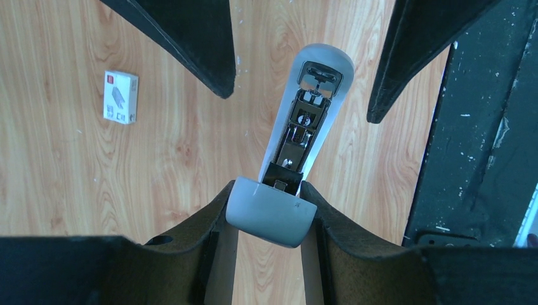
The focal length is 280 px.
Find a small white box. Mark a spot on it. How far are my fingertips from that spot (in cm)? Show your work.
Where the fingertips would meet: at (271, 187), depth ≈ 14.9 cm
Small white box: at (120, 98), depth ≈ 30.0 cm
Forward = object depth - fingertip depth = 30.0 - 14.9 = 15.1 cm
Right of the fingertips ≈ -16.8 cm
Down from the fingertips ≈ -8.0 cm
Distance = sqrt(forward^2 + right^2 + down^2) = sqrt(15.1^2 + (-16.8)^2 + (-8.0)^2) = 24.0 cm
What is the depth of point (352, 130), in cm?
30.1
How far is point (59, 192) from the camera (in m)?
0.364
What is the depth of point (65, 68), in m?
0.315
